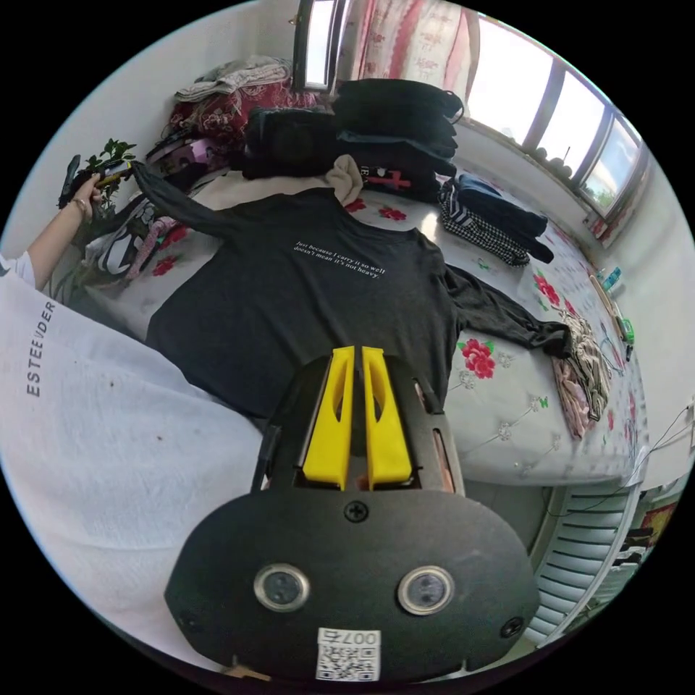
Seen from the camera, the point at (x=400, y=250) lies at a depth of 0.431 m.
Seen from the camera, the point at (x=478, y=340) lies at a depth of 0.355 m.
Seen from the camera, the point at (x=240, y=218) lies at a depth of 0.418 m.
Seen from the camera, the point at (x=186, y=349) lies at a depth of 0.290 m.
Seen from the camera, the point at (x=213, y=318) lies at a depth of 0.317 m.
